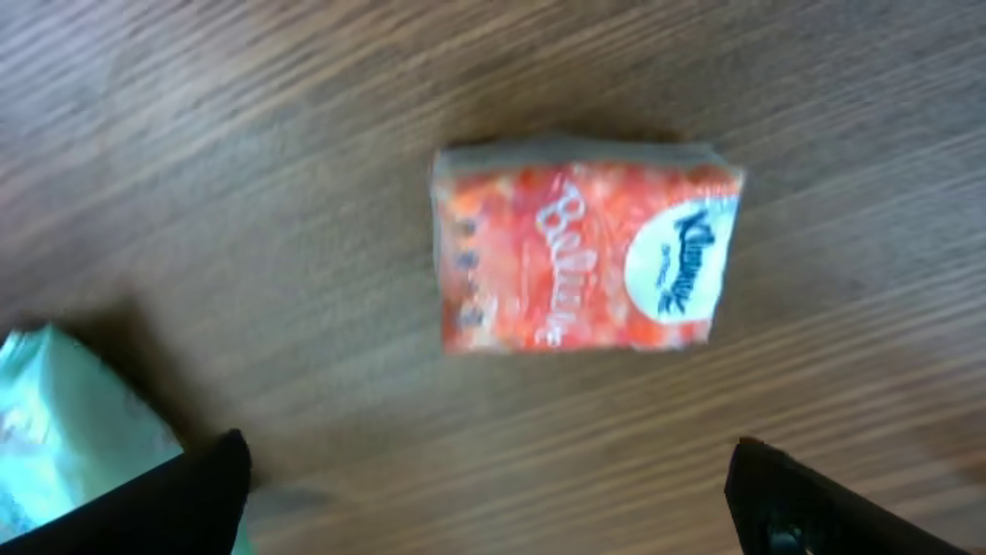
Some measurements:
(1) What is the fingertip distance to the orange tissue pack @ (581, 258)? (Unit: metres) Leave out the unit.
Solution: 0.053
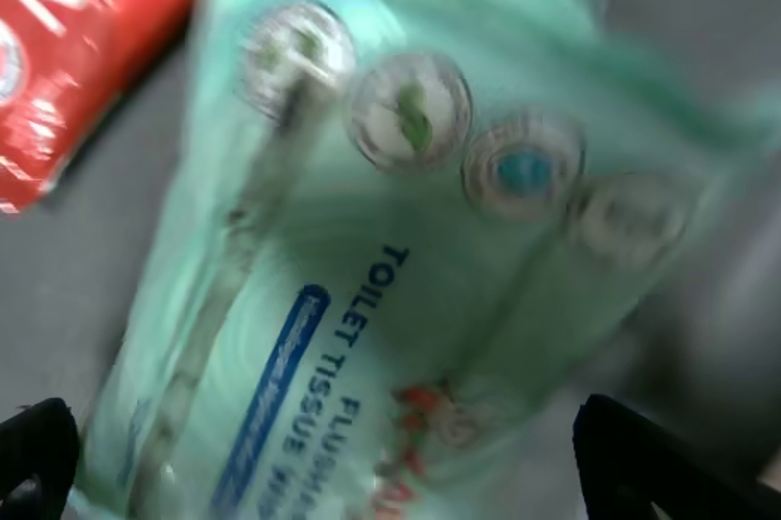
(2) What is the fingertip distance to the red packet @ (32, 75)? (Unit: metres) Leave out the unit.
Solution: 0.081
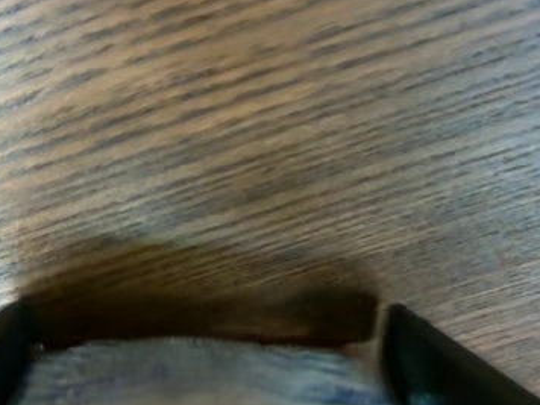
(3) What is the fingertip distance to the packet @ (205, 383)? (Unit: metres) Leave out the unit.
Solution: 0.011
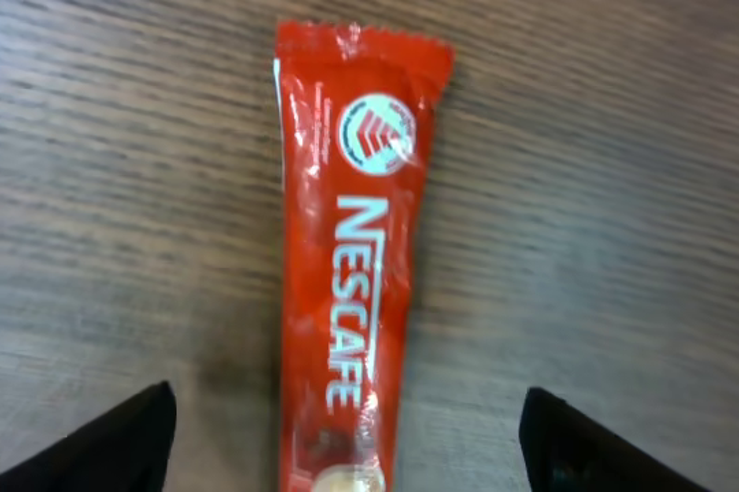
(4) What is the fingertip distance to the red Nescafe stick @ (352, 260)? (Unit: metres) Leave out the unit.
Solution: 0.032
